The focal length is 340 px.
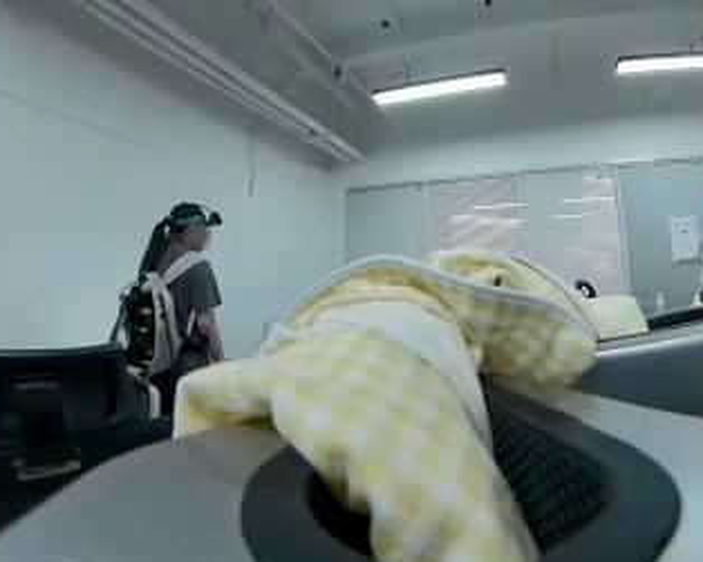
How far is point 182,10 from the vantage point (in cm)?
205.2

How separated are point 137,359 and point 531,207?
3.260 m

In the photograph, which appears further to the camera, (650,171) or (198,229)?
(650,171)

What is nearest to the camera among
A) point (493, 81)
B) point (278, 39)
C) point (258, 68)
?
point (493, 81)

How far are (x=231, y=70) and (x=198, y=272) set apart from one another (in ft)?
5.037

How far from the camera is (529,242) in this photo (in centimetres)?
300.1

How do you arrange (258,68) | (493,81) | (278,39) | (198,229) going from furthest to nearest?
(258,68), (278,39), (493,81), (198,229)

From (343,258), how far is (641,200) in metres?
3.345

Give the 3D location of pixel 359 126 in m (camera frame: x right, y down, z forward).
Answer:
(0.038, -1.871, 3.887)

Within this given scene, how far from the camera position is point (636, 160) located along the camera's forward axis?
7.820ft

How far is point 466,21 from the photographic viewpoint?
88.35 inches

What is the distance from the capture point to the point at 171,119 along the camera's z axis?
2330 mm

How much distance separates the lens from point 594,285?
2.703m

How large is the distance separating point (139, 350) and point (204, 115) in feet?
6.740

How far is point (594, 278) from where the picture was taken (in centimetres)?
270.1

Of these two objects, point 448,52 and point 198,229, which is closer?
point 198,229

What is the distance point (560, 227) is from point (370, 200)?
6.945 ft

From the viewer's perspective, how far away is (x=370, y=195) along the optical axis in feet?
12.586

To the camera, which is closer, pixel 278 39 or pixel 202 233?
pixel 202 233

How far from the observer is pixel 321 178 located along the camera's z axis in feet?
12.801

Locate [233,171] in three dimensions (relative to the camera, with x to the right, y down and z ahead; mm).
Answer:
(-1052, -917, 2887)

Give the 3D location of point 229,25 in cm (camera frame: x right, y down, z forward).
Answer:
(-116.1, -207.8, 240.9)

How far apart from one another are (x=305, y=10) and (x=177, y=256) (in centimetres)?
246.8
